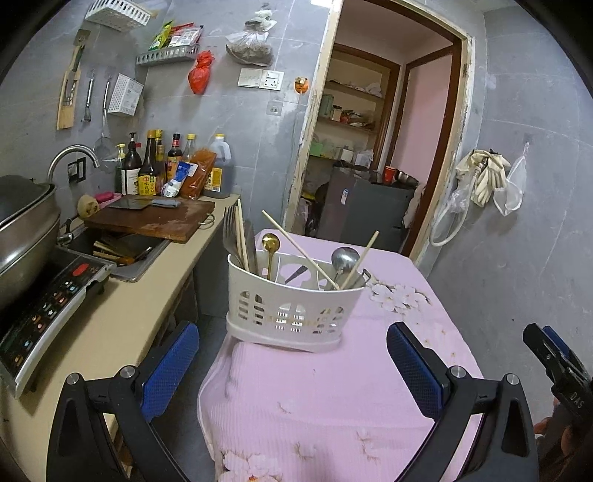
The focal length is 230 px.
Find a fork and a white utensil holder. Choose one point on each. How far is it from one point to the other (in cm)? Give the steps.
Fork: at (229, 230), depth ≈ 29.0 cm
White utensil holder: at (307, 317), depth ≈ 29.4 cm
Difference in the image plane ≈ 15.4 cm
Depth difference = 29.4 − 29.0 = 0.4 cm
Total distance = √(difference in the image plane² + depth difference²) = √(15.4² + 0.4²) = 15.4 cm
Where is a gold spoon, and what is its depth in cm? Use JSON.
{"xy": [270, 241], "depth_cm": 32.7}
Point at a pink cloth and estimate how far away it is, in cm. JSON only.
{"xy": [278, 414], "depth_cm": 23.0}
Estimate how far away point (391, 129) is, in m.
1.739
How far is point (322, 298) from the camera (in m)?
0.277
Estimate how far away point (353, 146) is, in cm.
197.0
